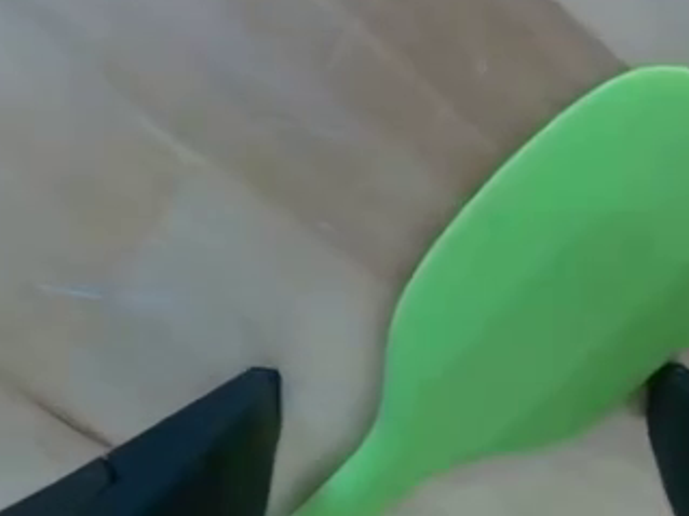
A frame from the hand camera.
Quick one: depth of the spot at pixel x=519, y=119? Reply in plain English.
76 millimeters.
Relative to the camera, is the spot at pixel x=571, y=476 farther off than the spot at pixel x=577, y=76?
yes
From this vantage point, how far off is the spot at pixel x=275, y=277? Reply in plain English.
The spot at pixel x=275, y=277 sits about 87 millimeters away.
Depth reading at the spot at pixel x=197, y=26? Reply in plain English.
78 millimeters.
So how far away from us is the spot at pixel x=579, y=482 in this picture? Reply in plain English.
The depth is 95 millimeters.
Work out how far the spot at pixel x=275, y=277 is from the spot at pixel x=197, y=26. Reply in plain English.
That's roughly 29 millimeters.
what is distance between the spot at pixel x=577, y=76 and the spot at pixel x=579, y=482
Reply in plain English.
56 millimeters or so.
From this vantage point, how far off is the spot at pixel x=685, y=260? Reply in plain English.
That's 79 millimeters.
